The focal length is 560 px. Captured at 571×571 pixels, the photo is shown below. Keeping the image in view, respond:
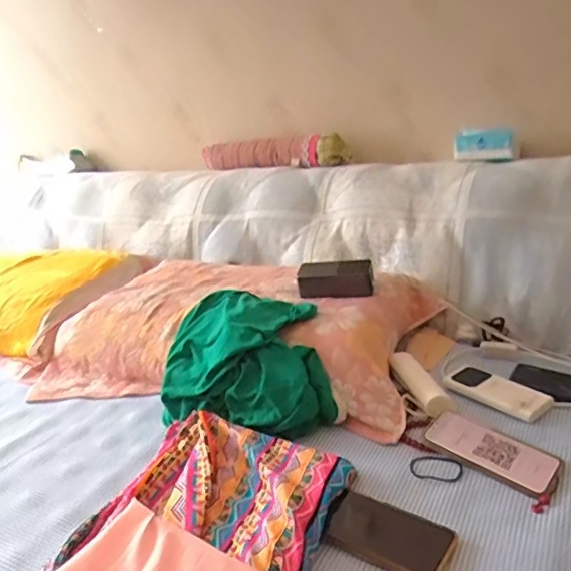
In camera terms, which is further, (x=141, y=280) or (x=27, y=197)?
(x=27, y=197)

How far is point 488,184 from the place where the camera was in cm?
105.5

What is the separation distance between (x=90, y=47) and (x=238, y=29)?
54.6 centimetres

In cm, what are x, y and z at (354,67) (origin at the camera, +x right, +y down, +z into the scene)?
(16.5, -52.5, 134.9)

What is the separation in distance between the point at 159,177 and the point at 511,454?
111.0 centimetres

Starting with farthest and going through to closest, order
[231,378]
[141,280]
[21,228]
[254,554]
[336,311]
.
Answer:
1. [21,228]
2. [141,280]
3. [336,311]
4. [231,378]
5. [254,554]

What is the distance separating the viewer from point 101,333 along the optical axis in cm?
103.7

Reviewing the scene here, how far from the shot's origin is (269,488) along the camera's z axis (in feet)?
2.112

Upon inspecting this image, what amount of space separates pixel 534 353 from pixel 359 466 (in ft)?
1.372

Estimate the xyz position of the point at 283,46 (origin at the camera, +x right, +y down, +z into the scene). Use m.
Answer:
(-0.004, -0.608, 1.423)

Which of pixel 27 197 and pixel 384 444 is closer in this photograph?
pixel 384 444

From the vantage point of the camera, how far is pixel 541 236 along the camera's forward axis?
1.031 meters

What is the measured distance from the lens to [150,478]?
694mm

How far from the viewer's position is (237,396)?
80.5cm

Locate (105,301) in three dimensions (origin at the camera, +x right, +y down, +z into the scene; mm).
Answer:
(-348, 30, 1082)

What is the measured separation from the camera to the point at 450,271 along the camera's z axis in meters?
1.071

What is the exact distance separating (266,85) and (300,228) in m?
0.493

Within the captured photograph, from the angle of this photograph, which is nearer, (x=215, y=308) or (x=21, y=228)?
(x=215, y=308)

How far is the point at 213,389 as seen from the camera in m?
0.810

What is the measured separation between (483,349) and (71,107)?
157.6cm

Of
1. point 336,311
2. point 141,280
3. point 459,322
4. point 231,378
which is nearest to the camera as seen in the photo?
point 231,378

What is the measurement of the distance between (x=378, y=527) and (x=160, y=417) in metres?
0.407

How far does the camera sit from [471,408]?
2.695ft
